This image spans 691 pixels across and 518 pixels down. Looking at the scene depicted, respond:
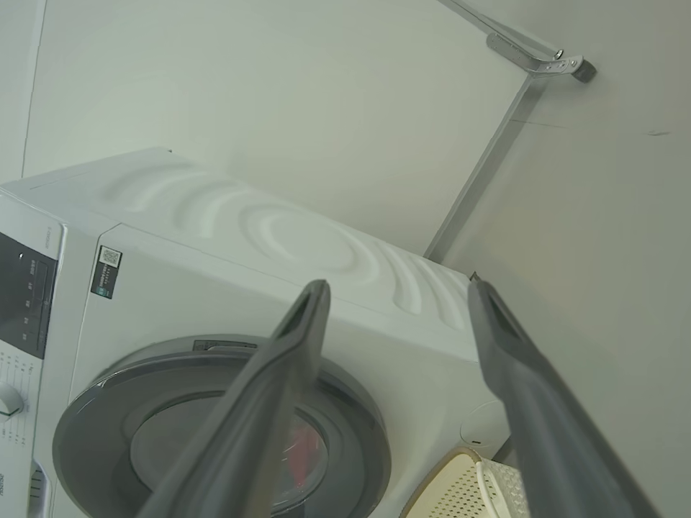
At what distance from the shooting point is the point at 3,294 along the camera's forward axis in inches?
14.97

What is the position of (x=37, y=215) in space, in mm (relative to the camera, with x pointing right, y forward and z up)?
(-281, 348, 40)

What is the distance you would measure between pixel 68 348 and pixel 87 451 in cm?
13.0

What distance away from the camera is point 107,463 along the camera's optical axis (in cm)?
45.3

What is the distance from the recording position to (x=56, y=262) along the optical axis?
36.4cm

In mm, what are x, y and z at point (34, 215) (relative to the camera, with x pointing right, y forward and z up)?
(-284, 348, 40)

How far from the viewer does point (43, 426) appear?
1.442ft

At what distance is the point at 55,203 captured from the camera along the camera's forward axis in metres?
0.364

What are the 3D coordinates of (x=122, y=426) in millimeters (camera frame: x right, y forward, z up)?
(-256, 434, -194)

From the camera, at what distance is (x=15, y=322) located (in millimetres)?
390

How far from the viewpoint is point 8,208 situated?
34.9 cm

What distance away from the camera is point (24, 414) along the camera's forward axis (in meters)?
0.434

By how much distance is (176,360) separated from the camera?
15.14 inches
